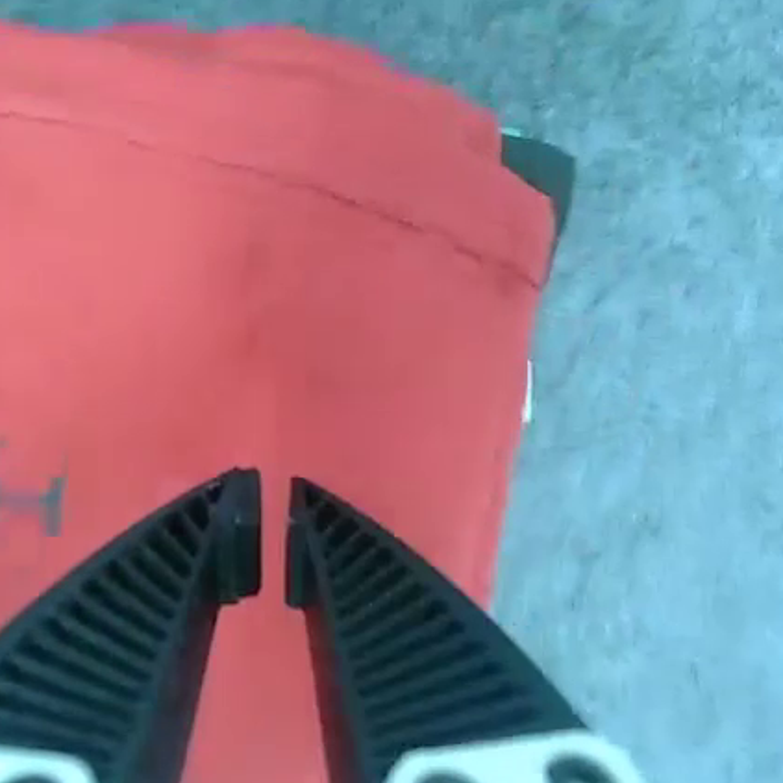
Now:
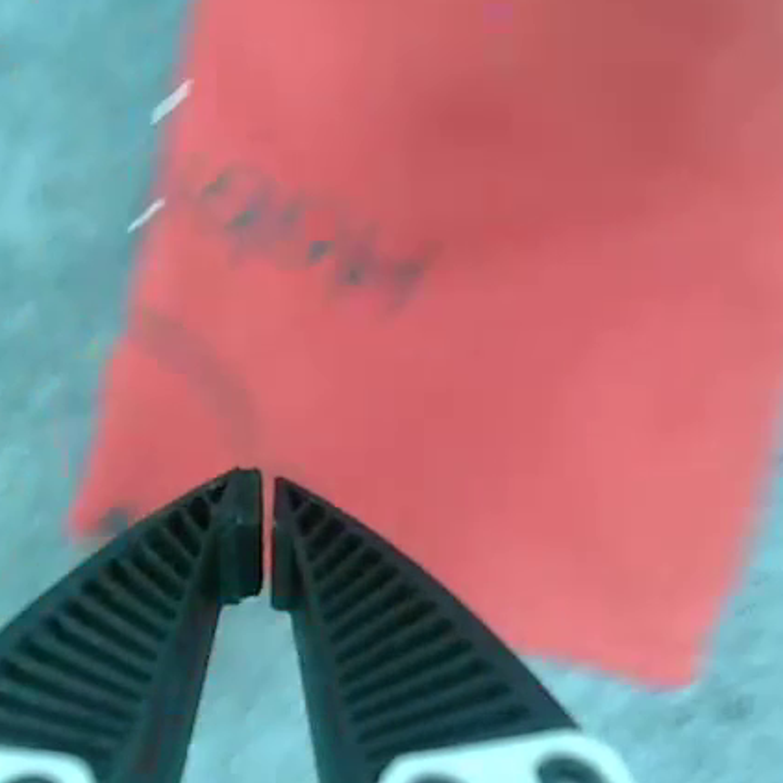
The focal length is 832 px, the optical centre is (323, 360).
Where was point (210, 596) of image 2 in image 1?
on the gripper
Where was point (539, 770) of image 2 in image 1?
on the gripper
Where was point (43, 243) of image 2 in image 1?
out of view
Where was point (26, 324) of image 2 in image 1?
out of view
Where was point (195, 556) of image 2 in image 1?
on the gripper
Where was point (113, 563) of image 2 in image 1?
on the gripper
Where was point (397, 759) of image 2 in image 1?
on the gripper
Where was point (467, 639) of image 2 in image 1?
on the gripper
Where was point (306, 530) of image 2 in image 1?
on the gripper
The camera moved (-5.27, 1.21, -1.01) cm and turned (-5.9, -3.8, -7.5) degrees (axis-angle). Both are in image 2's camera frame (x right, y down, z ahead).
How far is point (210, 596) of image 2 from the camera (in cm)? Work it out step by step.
Match in image 1: it moves with the camera, so can't triangulate
Depth ≈ 11.4 cm
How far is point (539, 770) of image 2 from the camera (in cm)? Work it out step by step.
Match in image 1: it moves with the camera, so can't triangulate
Depth ≈ 7.5 cm
